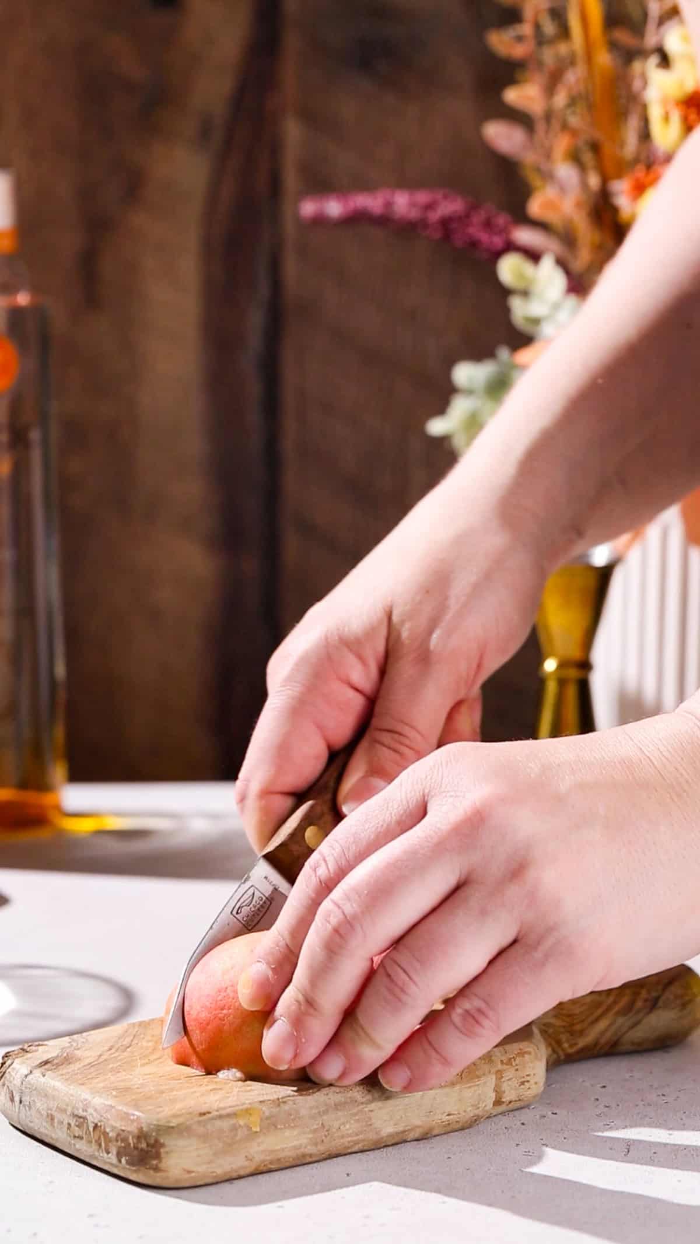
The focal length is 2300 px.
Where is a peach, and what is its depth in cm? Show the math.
Pixel: (224, 1016)
Endpoints: (218, 946), (229, 1069)
Span in the image = sqrt((229 - 218)^2 + (1069 - 946)^2) = 123 px
True span ≈ 4.1 cm
Distance from the camera = focal length * true span / span in the image = 2300 * 4.1 / 123 = 76.7 cm
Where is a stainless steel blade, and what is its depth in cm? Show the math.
Pixel: (231, 923)
Endpoints: (162, 1043), (273, 868)
Span in the image = sqrt((273 - 162)^2 + (1043 - 868)^2) = 207 px
True span ≈ 7.2 cm
Distance from the camera = focal length * true span / span in the image = 2300 * 7.2 / 207 = 80.0 cm
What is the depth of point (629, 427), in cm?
92.2
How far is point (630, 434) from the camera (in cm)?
92.2
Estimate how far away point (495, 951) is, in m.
0.71
